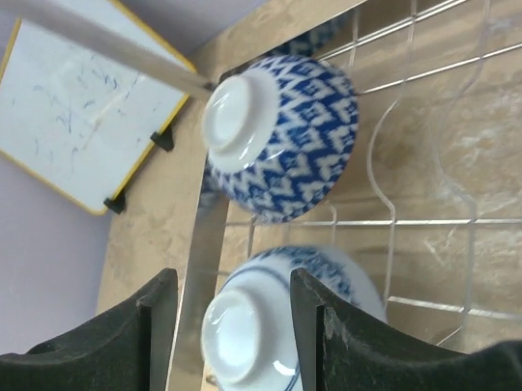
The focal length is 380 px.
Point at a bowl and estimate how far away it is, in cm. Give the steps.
Location: (280, 121)
Edge pixels: (230, 198), (327, 64)
Span in pixels = sqrt((327 - 230)**2 + (198 - 64)**2) = 165 px
Actual span ~ 10.3 cm
Depth = focal length * actual span / span in pixels = 380 * 10.3 / 165 = 23.7 cm
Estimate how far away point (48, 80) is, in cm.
49.2
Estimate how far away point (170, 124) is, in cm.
53.2
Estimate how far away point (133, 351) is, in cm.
8.5
